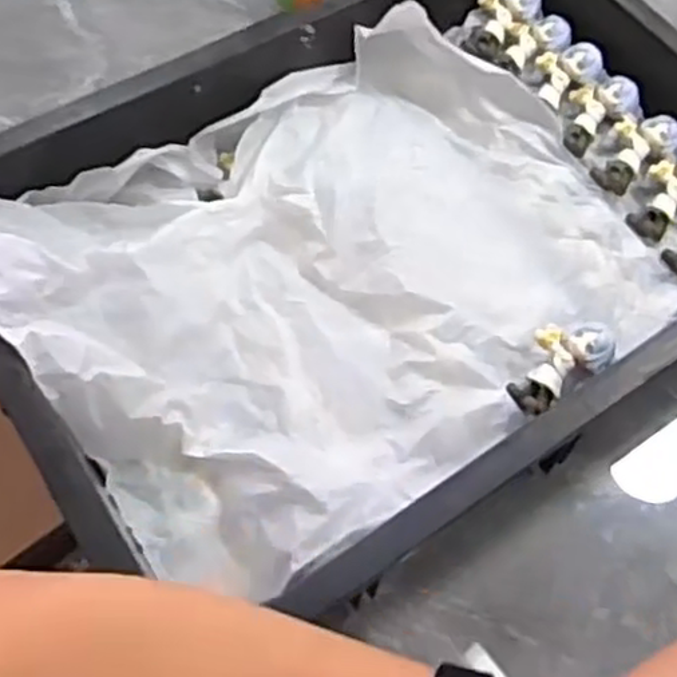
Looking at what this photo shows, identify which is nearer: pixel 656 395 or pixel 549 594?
pixel 549 594

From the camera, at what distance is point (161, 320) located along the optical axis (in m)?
0.473

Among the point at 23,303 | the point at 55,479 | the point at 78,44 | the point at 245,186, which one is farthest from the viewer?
the point at 78,44

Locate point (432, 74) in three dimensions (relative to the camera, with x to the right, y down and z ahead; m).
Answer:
(0.062, -0.174, 0.579)

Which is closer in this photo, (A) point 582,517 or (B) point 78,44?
(A) point 582,517

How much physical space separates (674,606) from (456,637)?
11.6 cm

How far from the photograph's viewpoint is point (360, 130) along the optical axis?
21.69 inches

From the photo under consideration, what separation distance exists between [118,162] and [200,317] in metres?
0.110

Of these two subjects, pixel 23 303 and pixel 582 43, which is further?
pixel 582 43

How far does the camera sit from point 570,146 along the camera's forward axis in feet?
1.872

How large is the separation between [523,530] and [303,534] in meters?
0.136

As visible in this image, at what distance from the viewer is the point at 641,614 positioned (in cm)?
45.9

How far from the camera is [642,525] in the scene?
0.485m

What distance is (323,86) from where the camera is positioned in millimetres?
569

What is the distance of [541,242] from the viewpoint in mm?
538

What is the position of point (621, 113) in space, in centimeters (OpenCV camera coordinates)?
(18.4, -14.6, 56.7)

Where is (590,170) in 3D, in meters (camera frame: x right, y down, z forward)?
(0.162, -0.108, 0.563)

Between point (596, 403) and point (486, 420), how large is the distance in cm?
6.8

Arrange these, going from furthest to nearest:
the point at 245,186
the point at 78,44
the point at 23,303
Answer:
the point at 78,44, the point at 245,186, the point at 23,303

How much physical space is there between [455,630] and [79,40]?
483 mm

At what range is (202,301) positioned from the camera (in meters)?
0.488

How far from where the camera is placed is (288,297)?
497mm

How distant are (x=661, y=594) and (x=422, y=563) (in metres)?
0.126
